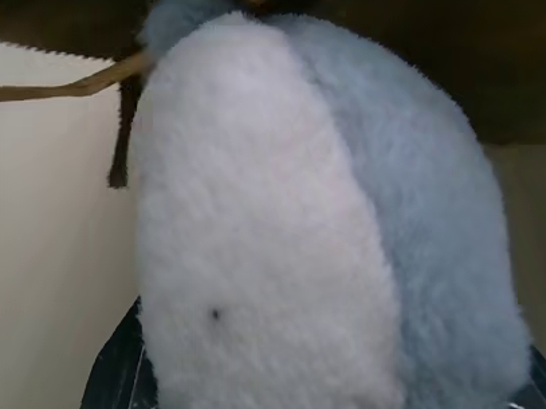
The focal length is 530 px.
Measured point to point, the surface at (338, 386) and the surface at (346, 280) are 1 cm apart.
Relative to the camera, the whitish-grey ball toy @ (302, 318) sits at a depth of 5 cm.
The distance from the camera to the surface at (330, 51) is 6 cm.
